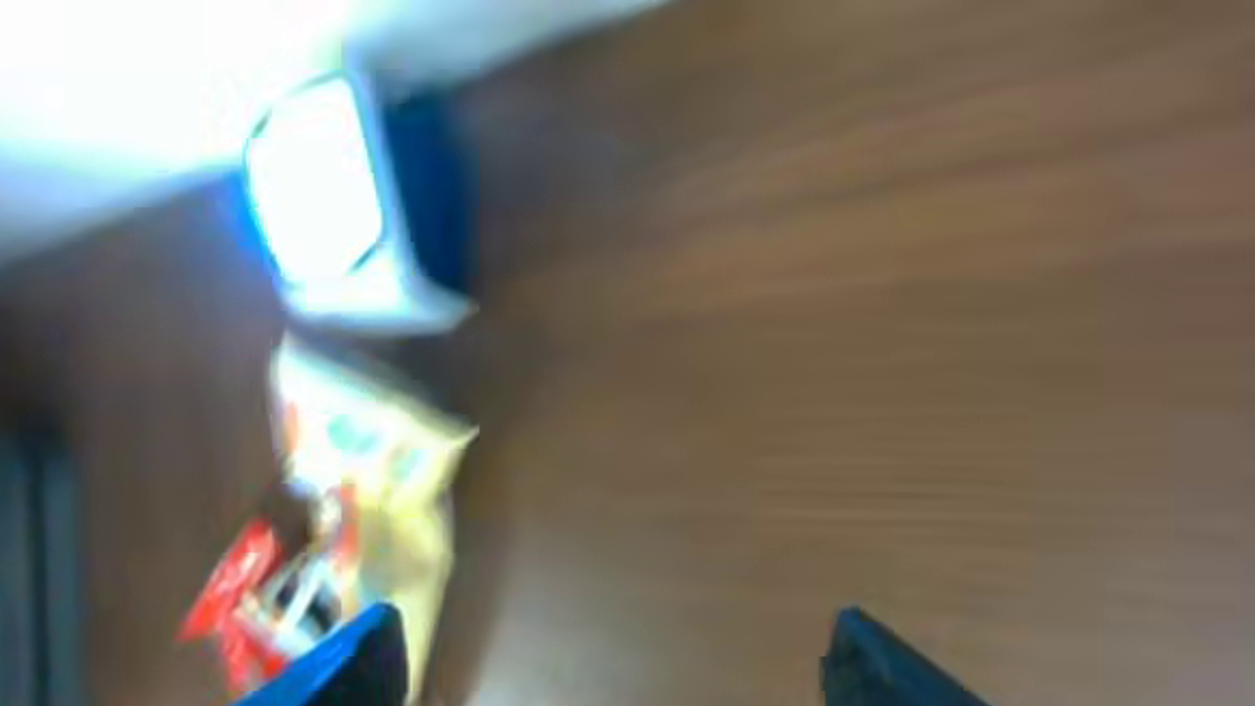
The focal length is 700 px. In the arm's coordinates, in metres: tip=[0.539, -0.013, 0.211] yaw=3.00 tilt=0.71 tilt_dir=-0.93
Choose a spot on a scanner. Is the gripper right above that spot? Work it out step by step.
Scanner: at (325, 184)
Where the gripper would land: (896, 499)
Error right in the picture ≈ -0.258 m
Error up in the picture ≈ 0.150 m
Picture right, in the arm's axes = (cos(yaw), sin(yaw)) = (cos(3.00), sin(3.00)) = (-0.990, 0.141)
Picture up, in the arm's axes = (-sin(yaw), cos(yaw)) = (-0.141, -0.990)
Move = error right × picture right + error up × picture up = -0.258 × (-0.990, 0.141) + 0.150 × (-0.141, -0.990) = (0.234, -0.185) m
Target = tip + move = (0.539, -0.013) + (0.234, -0.185) = (0.773, -0.198) m
Distance to move = √(0.234² + (-0.185)²) = 0.298 m
Lined up (within 0.02 m)? 0.298 ≥ 0.02, so no
